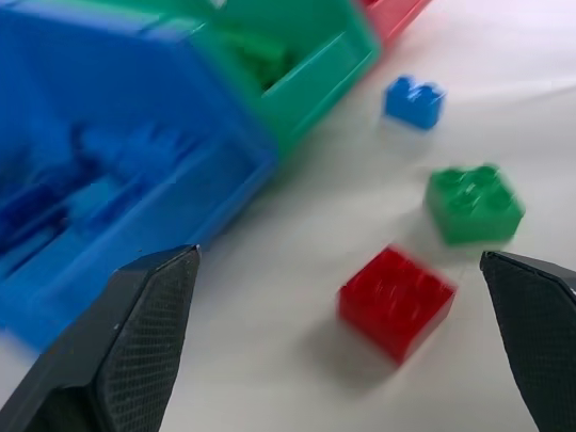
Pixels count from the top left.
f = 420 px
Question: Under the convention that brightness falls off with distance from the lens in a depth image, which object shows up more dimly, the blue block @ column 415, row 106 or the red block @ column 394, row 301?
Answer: The blue block

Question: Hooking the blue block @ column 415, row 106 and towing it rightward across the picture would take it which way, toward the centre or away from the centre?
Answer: Away from the centre

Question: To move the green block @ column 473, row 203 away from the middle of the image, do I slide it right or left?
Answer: Right

